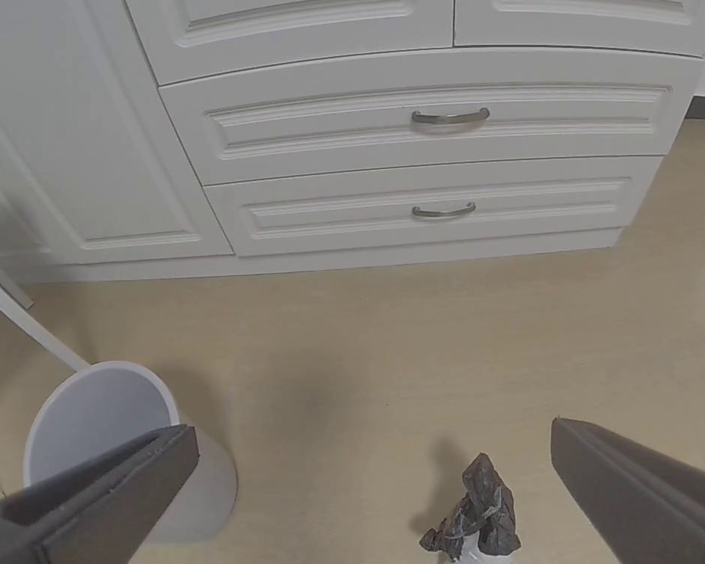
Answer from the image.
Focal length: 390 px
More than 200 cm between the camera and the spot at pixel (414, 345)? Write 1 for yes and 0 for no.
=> 0
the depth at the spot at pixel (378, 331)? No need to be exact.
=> Around 71 cm
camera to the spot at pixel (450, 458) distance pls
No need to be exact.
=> Around 56 cm
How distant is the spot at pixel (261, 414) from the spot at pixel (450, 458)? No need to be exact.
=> Around 31 cm
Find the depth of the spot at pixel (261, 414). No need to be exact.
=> Around 64 cm
